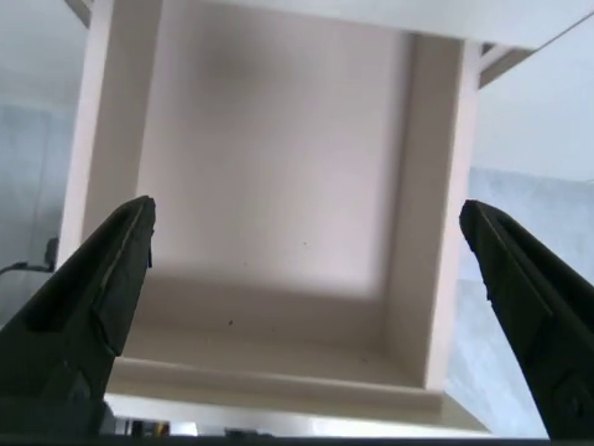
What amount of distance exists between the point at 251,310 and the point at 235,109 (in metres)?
0.224

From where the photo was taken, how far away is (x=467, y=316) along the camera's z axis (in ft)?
2.784

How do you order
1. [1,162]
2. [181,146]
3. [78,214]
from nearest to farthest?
1. [78,214]
2. [181,146]
3. [1,162]

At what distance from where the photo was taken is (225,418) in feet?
0.993

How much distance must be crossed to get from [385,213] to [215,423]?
10.85 inches

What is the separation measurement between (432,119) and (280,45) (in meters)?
0.190

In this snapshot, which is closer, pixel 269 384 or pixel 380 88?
pixel 269 384

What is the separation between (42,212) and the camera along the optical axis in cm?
79.1

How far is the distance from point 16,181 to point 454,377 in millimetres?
975

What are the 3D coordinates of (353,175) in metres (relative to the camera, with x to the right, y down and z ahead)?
(0.062, -0.054, 0.457)

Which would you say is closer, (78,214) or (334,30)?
(78,214)

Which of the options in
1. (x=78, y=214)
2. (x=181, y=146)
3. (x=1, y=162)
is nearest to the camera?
(x=78, y=214)

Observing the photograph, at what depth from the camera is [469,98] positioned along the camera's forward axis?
0.343m

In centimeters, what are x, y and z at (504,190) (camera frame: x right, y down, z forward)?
(41.2, -6.6, 82.2)

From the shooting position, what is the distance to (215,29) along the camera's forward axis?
1.459 feet

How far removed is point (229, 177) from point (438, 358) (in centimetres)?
27.3

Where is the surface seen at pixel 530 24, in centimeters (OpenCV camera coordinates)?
(15.8, -13.5, 28.0)

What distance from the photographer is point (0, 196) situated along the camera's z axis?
781mm

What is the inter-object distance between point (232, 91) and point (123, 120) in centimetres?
12.9

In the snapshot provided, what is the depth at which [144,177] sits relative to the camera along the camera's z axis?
44.0cm

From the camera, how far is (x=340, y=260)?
457 millimetres

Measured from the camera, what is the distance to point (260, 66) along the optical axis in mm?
450

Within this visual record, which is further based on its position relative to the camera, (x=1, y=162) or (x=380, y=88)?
(x=1, y=162)
